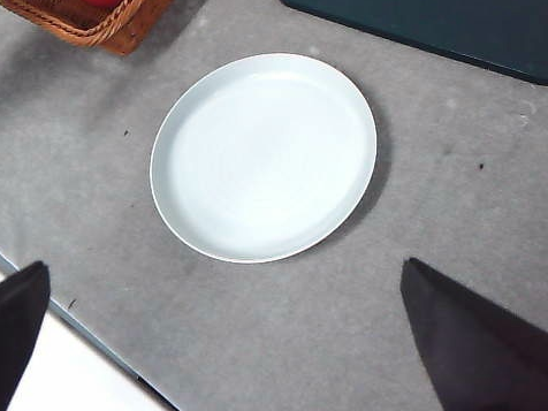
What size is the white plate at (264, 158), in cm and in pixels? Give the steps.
Real size: about 18.4 cm
Edges: (159, 210), (367, 106)
Size in the image = sqrt((367 - 159)^2 + (210 - 106)^2) = 233 px
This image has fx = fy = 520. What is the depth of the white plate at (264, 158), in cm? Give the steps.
Distance from the camera = focal length * real size / size in the image = 520 * 18.4 / 233 = 41.1 cm
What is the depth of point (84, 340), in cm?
40.9
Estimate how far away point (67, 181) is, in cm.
48.6
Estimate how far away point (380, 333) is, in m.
0.341
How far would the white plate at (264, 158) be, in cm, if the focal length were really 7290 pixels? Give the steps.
Distance from the camera = focal length * real size / size in the image = 7290 * 18.4 / 233 = 575.7 cm
